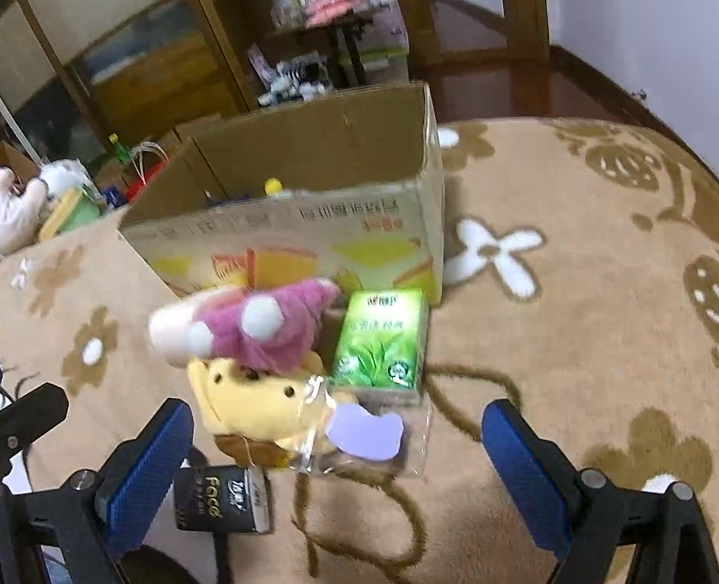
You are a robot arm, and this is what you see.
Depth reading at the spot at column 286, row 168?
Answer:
About 34.8 cm.
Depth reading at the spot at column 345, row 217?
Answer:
About 20.2 cm.
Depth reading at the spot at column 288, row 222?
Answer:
About 21.2 cm.
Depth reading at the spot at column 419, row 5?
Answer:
About 137.3 cm.
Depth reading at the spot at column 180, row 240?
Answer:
About 24.2 cm.
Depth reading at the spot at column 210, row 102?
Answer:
About 123.3 cm.
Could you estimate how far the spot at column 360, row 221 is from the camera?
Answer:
About 20.4 cm.
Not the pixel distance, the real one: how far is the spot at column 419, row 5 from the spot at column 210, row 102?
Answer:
About 111.5 cm.
